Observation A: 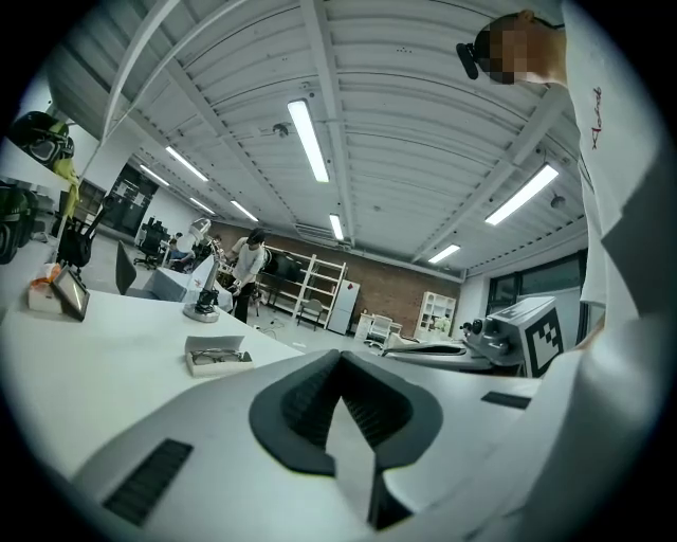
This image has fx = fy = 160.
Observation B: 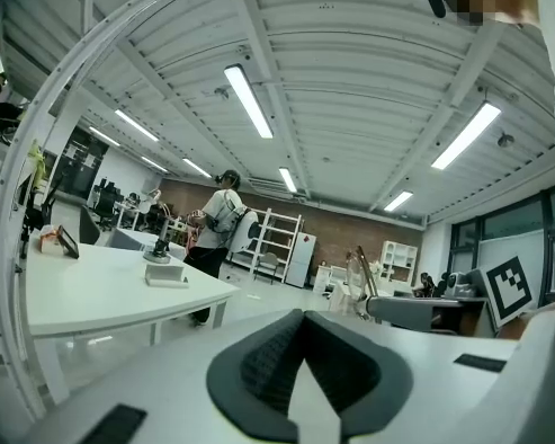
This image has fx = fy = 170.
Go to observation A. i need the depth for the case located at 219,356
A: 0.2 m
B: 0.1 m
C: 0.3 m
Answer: C
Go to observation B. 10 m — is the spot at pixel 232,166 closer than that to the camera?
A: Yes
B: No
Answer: A
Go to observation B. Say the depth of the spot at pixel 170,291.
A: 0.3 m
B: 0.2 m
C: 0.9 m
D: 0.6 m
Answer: D
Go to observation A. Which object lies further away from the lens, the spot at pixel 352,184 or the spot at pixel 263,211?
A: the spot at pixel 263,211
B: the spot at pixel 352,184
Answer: A
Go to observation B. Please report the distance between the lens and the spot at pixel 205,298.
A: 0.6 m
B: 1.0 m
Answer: A
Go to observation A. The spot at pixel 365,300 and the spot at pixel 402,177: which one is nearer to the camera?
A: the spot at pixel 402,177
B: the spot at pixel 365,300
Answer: A
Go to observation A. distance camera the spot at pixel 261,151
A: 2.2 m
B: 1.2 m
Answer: A
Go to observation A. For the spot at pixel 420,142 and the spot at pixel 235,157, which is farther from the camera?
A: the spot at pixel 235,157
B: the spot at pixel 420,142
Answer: A
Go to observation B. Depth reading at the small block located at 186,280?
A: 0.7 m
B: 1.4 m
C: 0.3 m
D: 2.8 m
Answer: A
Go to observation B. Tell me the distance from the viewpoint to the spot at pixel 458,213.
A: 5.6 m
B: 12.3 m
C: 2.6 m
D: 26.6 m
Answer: C
